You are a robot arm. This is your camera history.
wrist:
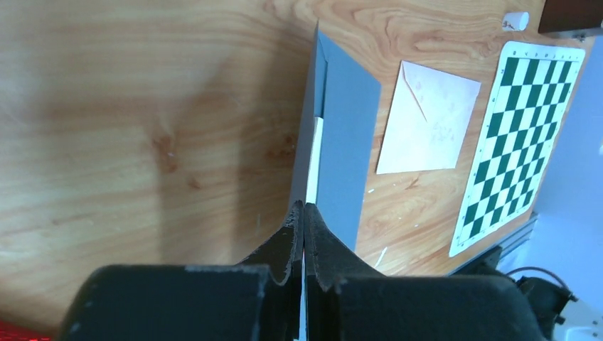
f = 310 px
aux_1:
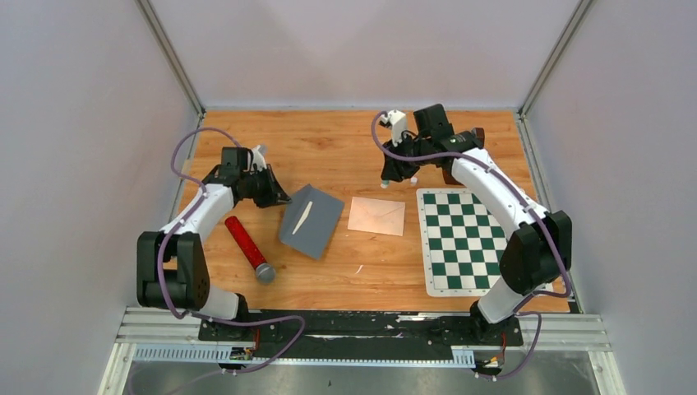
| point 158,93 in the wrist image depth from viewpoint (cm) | 18 |
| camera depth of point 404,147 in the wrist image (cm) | 33 |
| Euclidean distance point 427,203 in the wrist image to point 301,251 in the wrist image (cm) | 36 |
